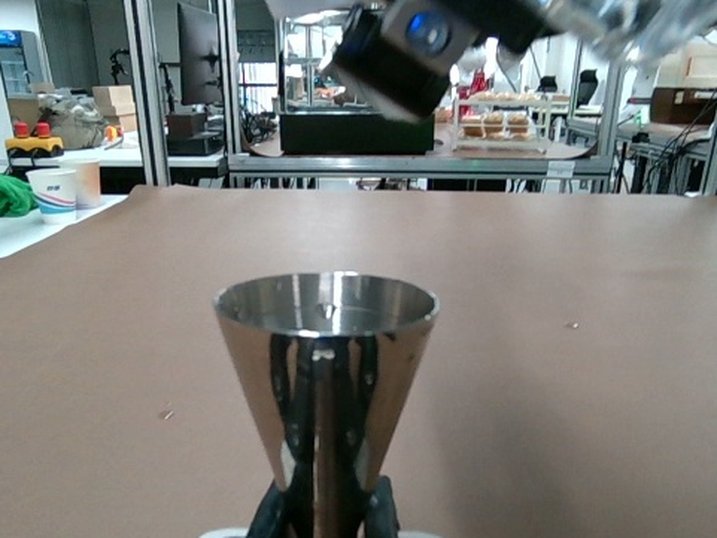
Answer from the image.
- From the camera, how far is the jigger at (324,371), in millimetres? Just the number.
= 111
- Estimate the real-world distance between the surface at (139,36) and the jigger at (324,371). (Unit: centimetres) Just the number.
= 119.0
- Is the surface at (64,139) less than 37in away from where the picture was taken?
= no
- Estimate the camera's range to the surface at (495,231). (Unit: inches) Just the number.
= 35.6
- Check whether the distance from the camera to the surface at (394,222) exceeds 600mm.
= yes
